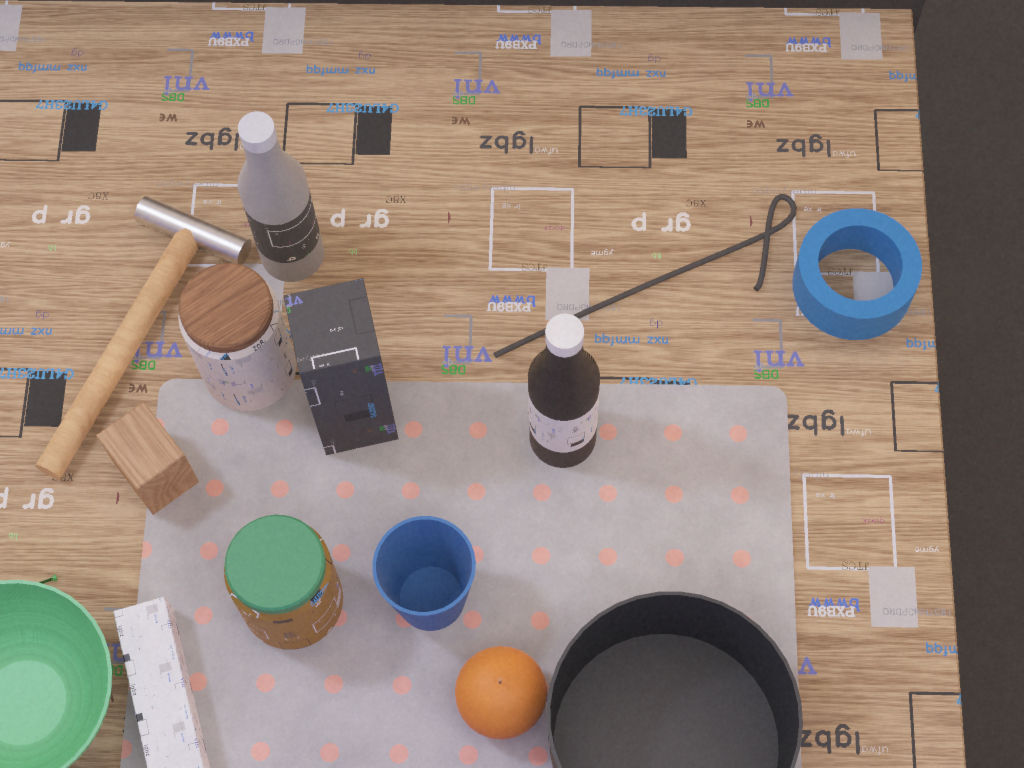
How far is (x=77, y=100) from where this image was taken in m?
1.779

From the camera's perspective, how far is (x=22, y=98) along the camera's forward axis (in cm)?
178.1

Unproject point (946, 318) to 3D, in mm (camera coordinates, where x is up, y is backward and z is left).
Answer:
(85, -2370, -566)

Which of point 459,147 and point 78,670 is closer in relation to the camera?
point 78,670

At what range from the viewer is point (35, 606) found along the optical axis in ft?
5.071

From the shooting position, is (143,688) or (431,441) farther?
(431,441)

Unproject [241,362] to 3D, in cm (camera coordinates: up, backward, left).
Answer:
(1.8, -154.2, 22.9)

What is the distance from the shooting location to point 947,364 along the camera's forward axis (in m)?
2.345

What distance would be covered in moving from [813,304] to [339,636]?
1.693 feet

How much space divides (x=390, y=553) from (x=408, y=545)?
0.071 ft

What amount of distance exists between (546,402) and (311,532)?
0.718 feet

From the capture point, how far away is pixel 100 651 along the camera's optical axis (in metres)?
1.521

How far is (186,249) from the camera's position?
1.689 m

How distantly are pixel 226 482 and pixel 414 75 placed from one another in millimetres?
451

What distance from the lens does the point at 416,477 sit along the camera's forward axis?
5.314ft

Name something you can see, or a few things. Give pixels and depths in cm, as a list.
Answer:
- box [341, 366]: 146.0 cm

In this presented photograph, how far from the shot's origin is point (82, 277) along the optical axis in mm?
1705
